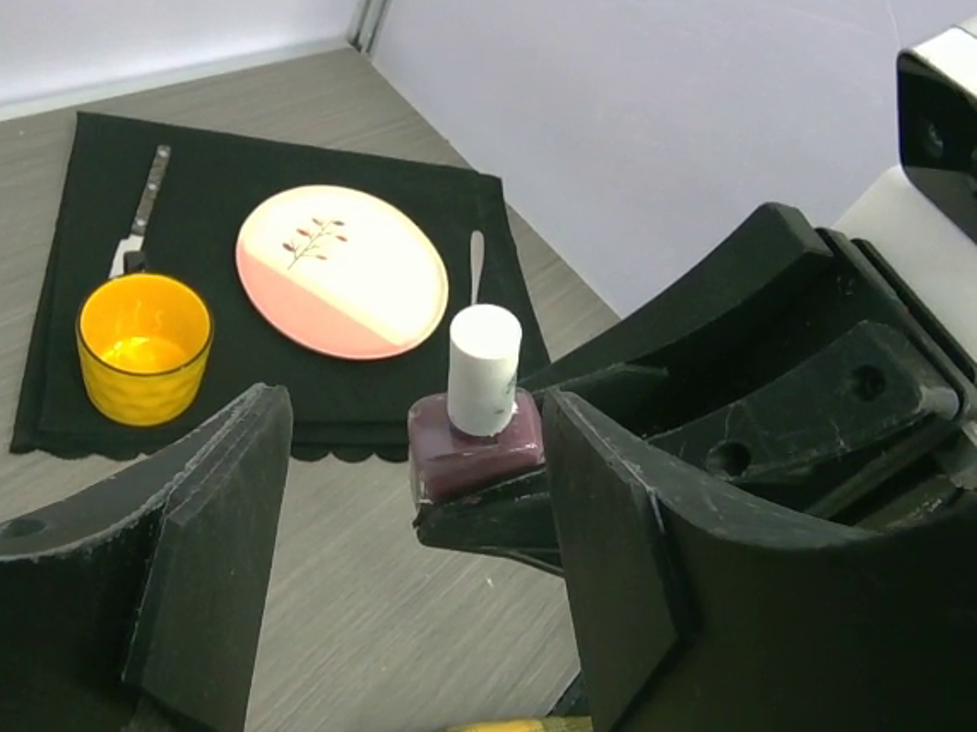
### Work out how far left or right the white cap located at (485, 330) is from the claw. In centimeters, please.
Right 1.5 cm

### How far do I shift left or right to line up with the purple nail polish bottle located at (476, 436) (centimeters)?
Right 1.5 cm

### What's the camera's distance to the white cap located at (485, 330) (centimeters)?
~14.6 cm

